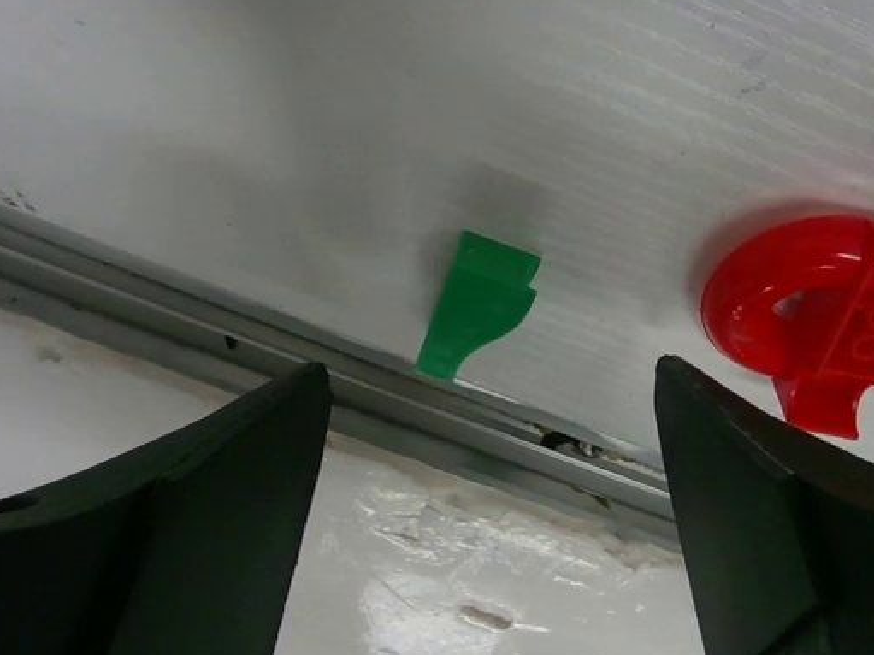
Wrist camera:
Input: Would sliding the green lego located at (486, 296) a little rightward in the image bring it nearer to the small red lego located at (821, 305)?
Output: Yes.
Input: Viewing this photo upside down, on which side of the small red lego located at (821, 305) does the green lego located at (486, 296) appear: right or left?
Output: Right.
